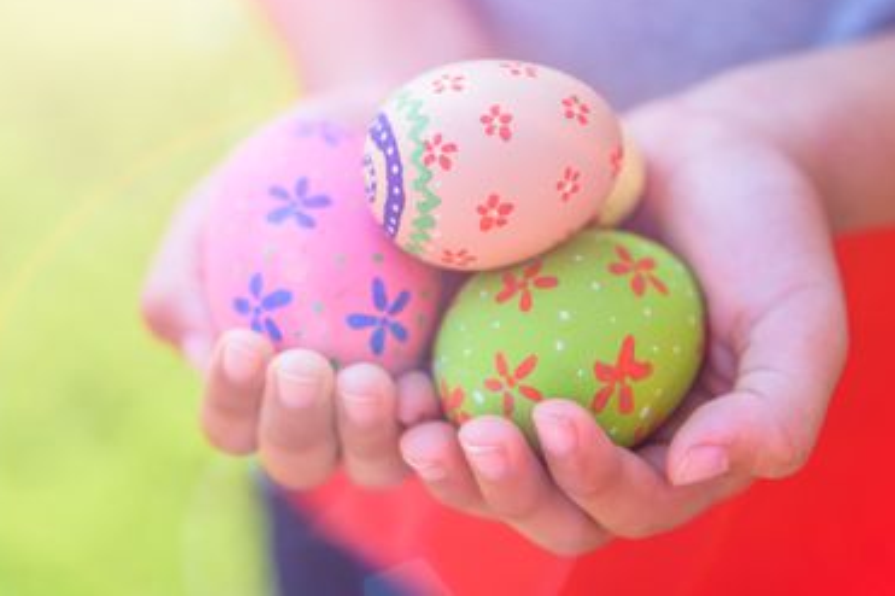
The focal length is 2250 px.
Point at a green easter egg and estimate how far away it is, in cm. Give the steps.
Location: (575, 336)
Opposite edges: (435, 358), (703, 314)
Span in the image = sqrt((703 - 435)^2 + (358 - 314)^2) = 272 px
Real span: about 5.2 cm
Distance = focal length * real span / span in the image = 2250 * 5.2 / 272 = 43.0 cm
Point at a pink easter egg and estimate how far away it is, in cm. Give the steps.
Location: (314, 252)
Opposite edges: (237, 150), (404, 370)
Span in the image = sqrt((404 - 237)^2 + (370 - 150)^2) = 276 px
Real span: about 5.6 cm
Distance = focal length * real span / span in the image = 2250 * 5.6 / 276 = 45.7 cm
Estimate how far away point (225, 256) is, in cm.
46.2
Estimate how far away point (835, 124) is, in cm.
47.4
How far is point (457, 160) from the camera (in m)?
0.431
